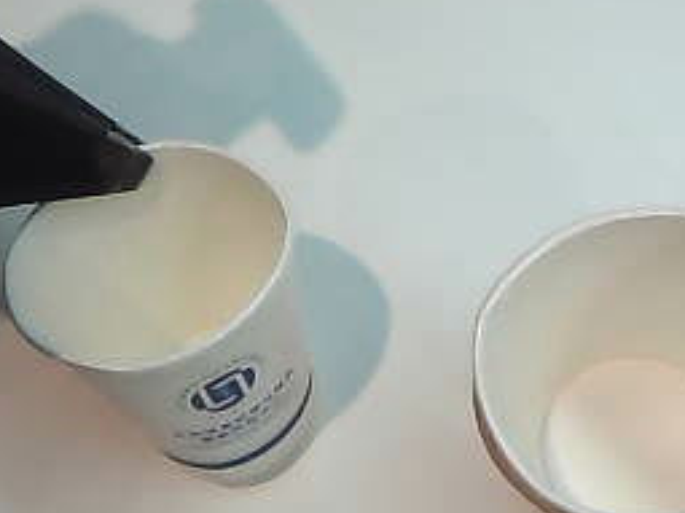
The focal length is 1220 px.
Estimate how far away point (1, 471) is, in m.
0.398
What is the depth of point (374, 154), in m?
0.419
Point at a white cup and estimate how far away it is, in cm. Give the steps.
Location: (173, 310)
Edges: (77, 202), (312, 398)
Size in the image = √((312 − 77)² + (398 − 202)²) = 306 px
Physical size ≈ 8.8 cm
Depth = focal length × physical size ÷ size in the image = 1220 × 8.8 ÷ 306 = 35.1 cm
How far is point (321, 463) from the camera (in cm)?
37.8
